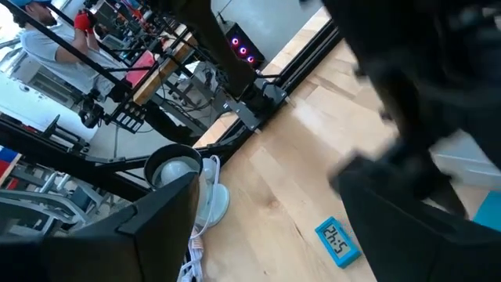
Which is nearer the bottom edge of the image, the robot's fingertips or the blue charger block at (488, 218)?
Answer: the blue charger block at (488, 218)
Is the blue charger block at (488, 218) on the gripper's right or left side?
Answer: right
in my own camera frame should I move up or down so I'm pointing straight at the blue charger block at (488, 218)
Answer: down
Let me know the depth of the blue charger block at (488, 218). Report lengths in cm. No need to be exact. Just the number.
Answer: 27
